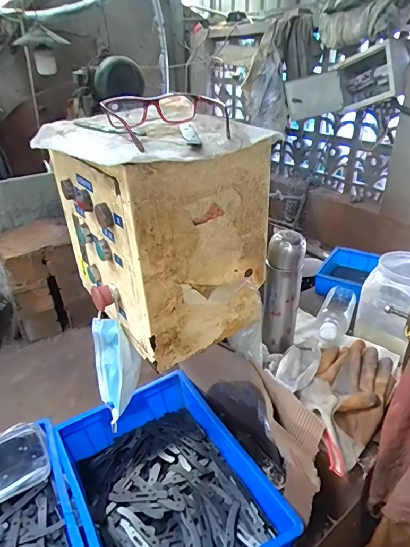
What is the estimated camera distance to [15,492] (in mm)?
724

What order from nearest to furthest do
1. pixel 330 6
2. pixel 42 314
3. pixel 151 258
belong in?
pixel 151 258 < pixel 42 314 < pixel 330 6

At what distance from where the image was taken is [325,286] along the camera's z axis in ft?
3.019

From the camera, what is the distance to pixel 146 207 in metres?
0.406

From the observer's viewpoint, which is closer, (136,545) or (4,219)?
(136,545)

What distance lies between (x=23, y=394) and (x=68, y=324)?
460 mm

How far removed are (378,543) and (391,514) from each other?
8.0 cm

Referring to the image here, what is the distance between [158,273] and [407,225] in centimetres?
241.0

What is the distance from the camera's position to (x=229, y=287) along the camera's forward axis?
53.5 cm

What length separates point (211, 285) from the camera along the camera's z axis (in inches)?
20.08

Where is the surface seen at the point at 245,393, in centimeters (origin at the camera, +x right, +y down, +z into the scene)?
(7.5, 22.3, 70.7)

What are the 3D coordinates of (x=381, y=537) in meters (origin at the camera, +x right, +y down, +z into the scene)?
(0.234, 0.351, 0.505)

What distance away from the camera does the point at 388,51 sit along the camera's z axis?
7.163ft

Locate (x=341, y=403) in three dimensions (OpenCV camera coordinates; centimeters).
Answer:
(20.0, 19.1, 55.9)

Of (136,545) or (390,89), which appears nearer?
(136,545)

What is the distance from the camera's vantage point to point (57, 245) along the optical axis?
1.980m

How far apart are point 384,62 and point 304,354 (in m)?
2.277

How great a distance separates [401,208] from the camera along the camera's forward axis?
7.976ft

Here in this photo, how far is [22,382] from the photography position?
1.860m

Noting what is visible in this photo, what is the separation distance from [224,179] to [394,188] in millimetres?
2365

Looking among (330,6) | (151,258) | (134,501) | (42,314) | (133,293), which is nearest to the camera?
(151,258)

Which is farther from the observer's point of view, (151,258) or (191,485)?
(191,485)

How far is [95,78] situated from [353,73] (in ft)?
5.449
